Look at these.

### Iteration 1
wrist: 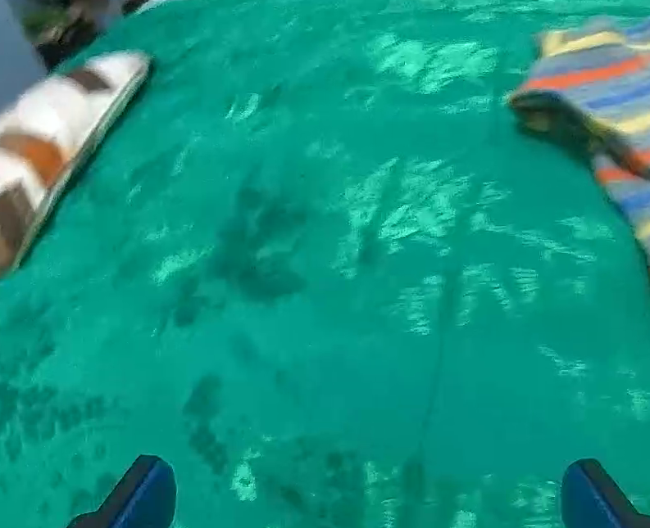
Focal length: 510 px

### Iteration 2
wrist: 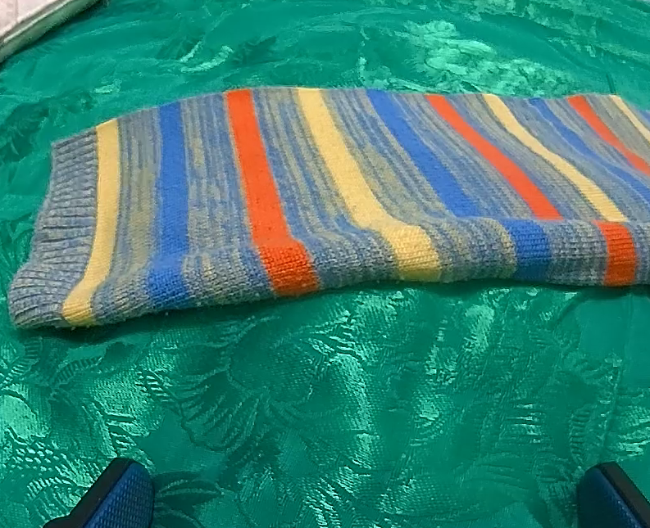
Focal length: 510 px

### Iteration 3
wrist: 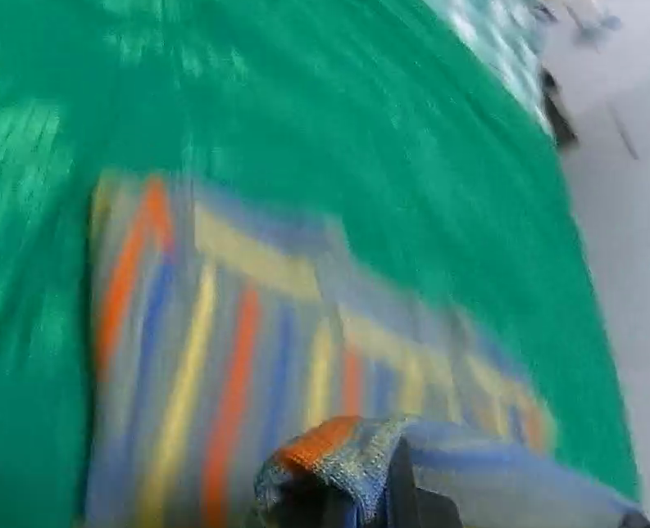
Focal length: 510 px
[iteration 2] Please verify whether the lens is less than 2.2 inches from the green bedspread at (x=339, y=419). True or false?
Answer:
false
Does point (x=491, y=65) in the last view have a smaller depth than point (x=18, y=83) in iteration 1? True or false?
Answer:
true
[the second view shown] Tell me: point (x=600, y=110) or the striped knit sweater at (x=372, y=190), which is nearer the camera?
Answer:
the striped knit sweater at (x=372, y=190)
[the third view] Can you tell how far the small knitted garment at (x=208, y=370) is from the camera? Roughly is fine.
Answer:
9 inches
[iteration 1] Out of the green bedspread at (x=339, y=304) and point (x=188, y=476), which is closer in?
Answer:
point (x=188, y=476)
